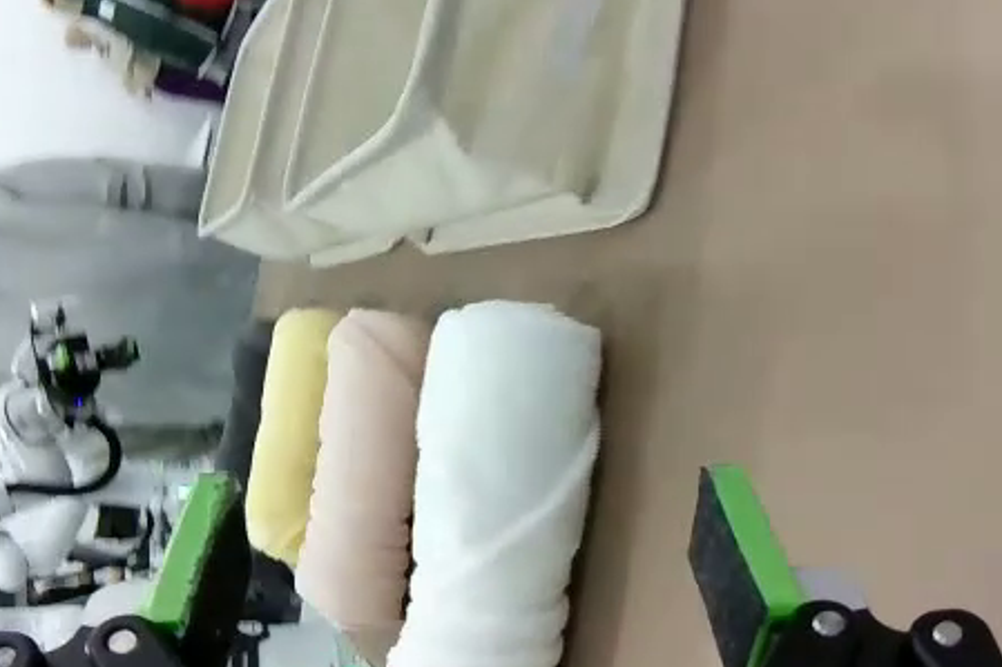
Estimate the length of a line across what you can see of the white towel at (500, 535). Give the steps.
Real size ≈ 7.7 cm
Edges: (415, 525), (581, 546)
Size in the image = √((581 − 415)² + (546 − 525)²) = 167 px
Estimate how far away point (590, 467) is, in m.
0.364
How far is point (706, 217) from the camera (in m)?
0.345
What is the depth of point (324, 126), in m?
0.583
